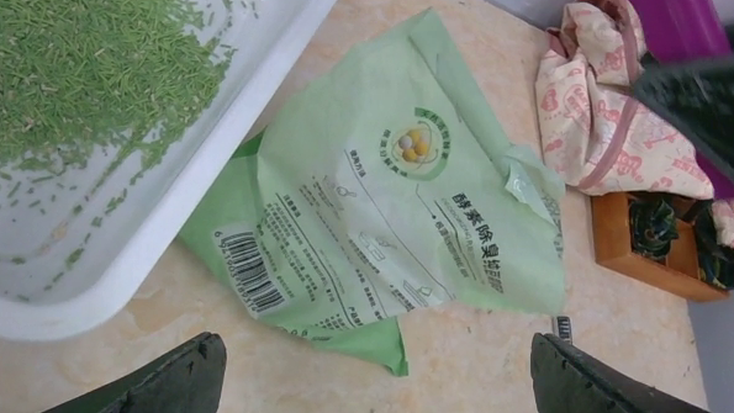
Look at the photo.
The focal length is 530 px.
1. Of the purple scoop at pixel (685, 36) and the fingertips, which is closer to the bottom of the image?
The fingertips.
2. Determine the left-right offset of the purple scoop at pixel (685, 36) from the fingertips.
Right: 11.9 cm.
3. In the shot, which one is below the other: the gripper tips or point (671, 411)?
Point (671, 411).
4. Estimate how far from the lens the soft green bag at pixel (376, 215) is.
34.3 cm.
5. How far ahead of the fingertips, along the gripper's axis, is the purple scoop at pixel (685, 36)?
12.1 cm.
